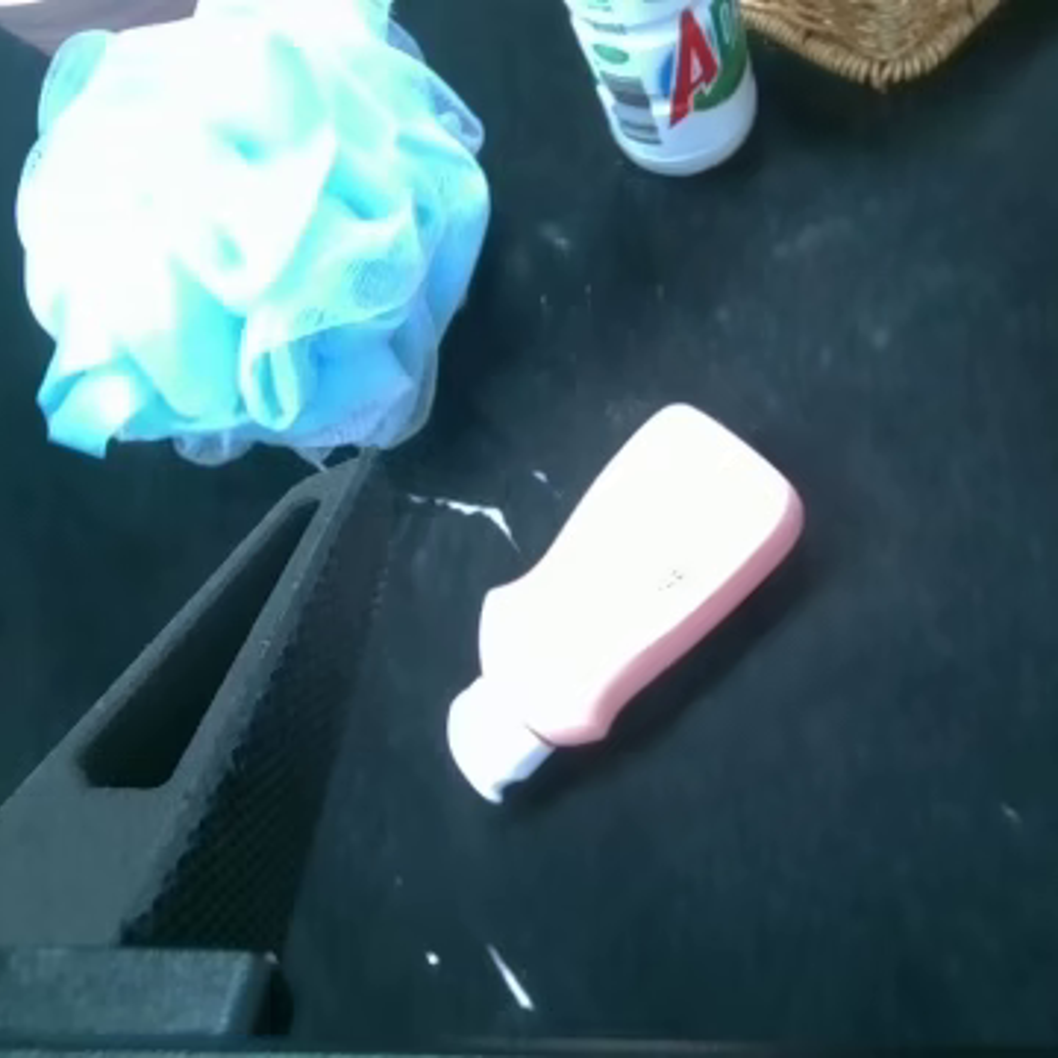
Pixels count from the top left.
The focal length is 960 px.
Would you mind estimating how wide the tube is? approximately 46 millimetres
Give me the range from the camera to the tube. approximately 254 millimetres
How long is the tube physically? approximately 118 millimetres
